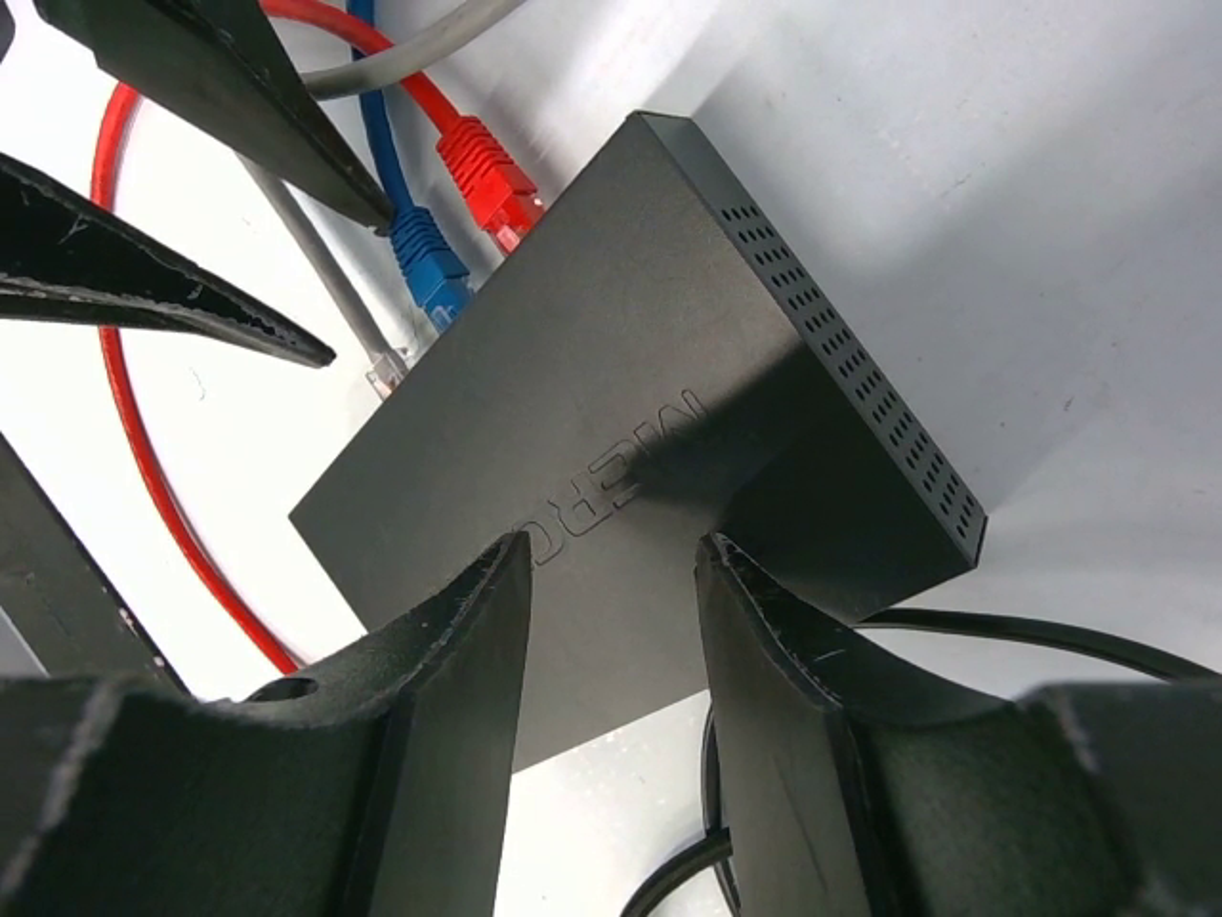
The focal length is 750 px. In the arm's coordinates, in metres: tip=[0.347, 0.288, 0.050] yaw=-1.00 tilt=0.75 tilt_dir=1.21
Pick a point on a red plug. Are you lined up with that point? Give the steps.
Red plug: at (489, 174)
Going straight down, the gripper lands at: (639, 529)
Offset right in the image ≈ -0.039 m
Offset up in the image ≈ 0.071 m
Image right, in the arm's axes = (cos(yaw), sin(yaw)) = (cos(-1.00), sin(-1.00)) = (0.540, -0.841)
Image up, in the arm's axes = (-sin(yaw), cos(yaw)) = (0.841, 0.540)
Move = offset right × image right + offset up × image up = -0.039 × (0.540, -0.841) + 0.071 × (0.841, 0.540) = (0.039, 0.071) m
Goal = tip + move = (0.347, 0.288) + (0.039, 0.071) = (0.386, 0.359) m
Length of the move = √(0.039² + 0.071²) = 0.081 m
Lined up (within 0.02 m)? 0.081 ≥ 0.02, so no
